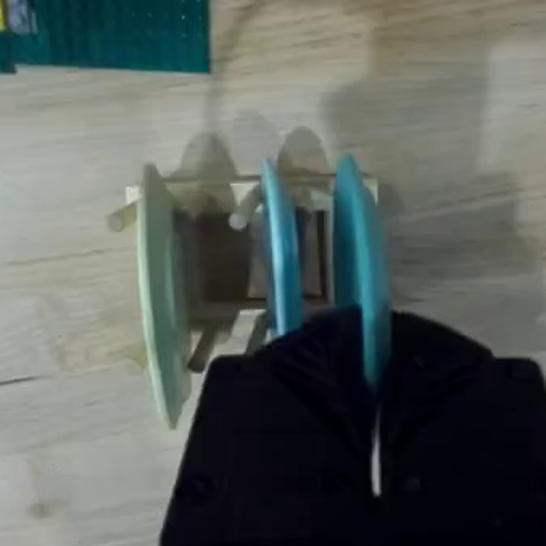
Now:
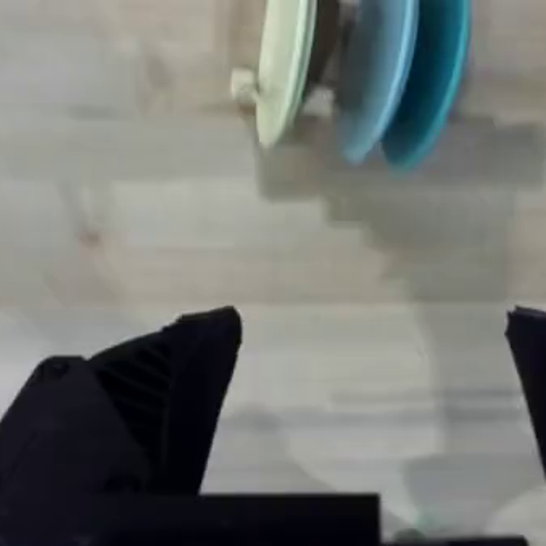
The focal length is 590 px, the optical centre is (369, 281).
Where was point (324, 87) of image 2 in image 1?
[252, 306]
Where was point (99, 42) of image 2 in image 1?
[1, 311]
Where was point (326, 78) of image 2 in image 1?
[253, 293]
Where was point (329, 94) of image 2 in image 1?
[258, 312]
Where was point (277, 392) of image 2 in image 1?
out of view
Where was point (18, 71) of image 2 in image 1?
out of view
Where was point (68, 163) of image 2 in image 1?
out of view
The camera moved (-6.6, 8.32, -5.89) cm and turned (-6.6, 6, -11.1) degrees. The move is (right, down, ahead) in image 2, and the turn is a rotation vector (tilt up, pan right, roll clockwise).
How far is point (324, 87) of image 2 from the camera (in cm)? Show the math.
Match in image 1: (252, 306)
Lens distortion: small
Without the rotation = (252, 306) rotated by (6.6, -6, 11.1) degrees = (190, 208)
Parallax in x = 190 - 324 = -134 px
Pixels from centre = 190 - 369 = -179 px
Depth = (focal length * move right - pixels from centre * move ahead) / parallax = (590 * (-6.6) - (-179) * (-5.89)) / (-134) = (-3894 - 1054.31) / (-134) = -4948.31 / (-134) = 36.9 cm
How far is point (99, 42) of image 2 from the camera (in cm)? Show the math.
Match in image 1: (1, 311)
Lens distortion: small
Without the rotation = (1, 311) rotated by (6.6, -6, 11.1) degrees = (-86, 159)
Parallax in x = -86 - 99 = -185 px
Pixels from centre = -86 - 369 = -455 px
Depth = (focal length * move right - pixels from centre * move ahead) / parallax = (590 * (-6.6) - (-455) * (-5.89)) / (-185) = (-3894 - 2679.95) / (-185) = -6573.95 / (-185) = 35.5 cm
